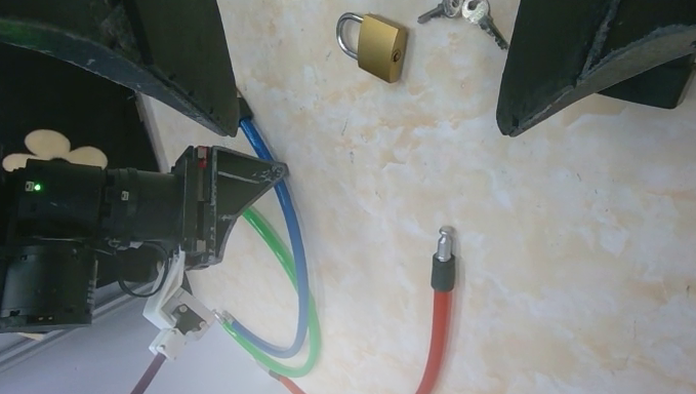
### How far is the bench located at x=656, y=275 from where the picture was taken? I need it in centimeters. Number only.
21.9

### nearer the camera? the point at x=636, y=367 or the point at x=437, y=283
point at x=636, y=367

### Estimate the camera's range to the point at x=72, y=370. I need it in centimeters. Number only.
80.0

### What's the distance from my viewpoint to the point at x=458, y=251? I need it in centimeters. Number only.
31.6

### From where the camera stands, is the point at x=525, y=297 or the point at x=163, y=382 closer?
point at x=525, y=297

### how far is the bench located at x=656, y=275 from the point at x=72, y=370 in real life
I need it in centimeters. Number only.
90.3

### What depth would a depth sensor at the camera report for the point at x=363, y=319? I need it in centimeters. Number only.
45.0

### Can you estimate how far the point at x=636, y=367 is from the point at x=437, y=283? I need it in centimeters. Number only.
13.0

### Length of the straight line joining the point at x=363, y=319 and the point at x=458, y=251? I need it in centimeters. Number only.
17.0

